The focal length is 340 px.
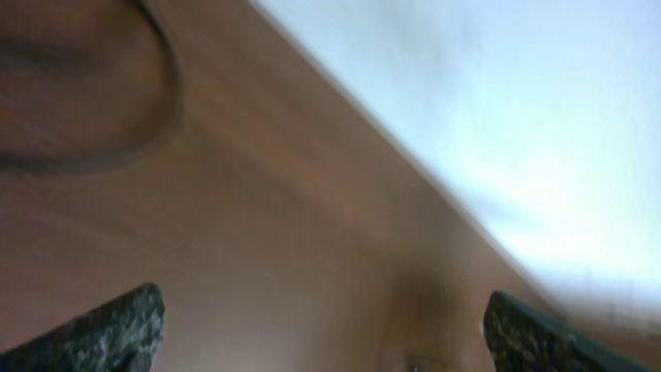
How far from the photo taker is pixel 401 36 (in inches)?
12.84

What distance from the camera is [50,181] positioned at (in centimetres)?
24.4

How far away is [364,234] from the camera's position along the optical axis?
451 millimetres

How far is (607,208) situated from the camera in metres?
0.457

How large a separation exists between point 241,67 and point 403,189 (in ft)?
0.948

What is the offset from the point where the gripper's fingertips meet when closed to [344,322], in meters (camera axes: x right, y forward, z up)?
(0.017, 0.327, -0.138)

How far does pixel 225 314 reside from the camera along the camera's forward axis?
0.324m

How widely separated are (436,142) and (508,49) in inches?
6.81

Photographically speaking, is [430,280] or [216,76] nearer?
[216,76]

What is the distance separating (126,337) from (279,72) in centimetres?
34.2

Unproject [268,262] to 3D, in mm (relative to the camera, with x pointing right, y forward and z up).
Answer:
(-68, 357, -81)

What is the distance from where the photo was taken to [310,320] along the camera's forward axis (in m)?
0.390

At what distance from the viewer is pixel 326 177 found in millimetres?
414

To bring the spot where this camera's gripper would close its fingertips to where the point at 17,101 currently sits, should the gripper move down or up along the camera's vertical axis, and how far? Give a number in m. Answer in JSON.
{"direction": "up", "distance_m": 0.094}

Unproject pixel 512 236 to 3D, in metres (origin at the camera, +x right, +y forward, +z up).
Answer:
(0.345, 0.635, -0.094)

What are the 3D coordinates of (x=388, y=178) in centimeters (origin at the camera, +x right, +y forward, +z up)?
(8.3, 48.9, 1.2)

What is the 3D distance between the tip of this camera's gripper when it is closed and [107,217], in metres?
0.248

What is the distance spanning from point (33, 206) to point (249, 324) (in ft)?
0.683

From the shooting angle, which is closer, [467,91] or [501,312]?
[501,312]

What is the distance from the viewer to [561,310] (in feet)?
3.011

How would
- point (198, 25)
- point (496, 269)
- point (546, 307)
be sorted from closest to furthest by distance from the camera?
point (198, 25), point (496, 269), point (546, 307)

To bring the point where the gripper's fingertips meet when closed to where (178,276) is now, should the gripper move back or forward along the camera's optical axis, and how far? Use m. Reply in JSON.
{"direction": "forward", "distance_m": 0.203}

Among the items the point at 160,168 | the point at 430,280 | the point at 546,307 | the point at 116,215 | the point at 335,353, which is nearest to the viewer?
the point at 116,215

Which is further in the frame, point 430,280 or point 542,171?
point 430,280

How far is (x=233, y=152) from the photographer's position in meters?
0.339

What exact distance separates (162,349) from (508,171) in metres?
0.455
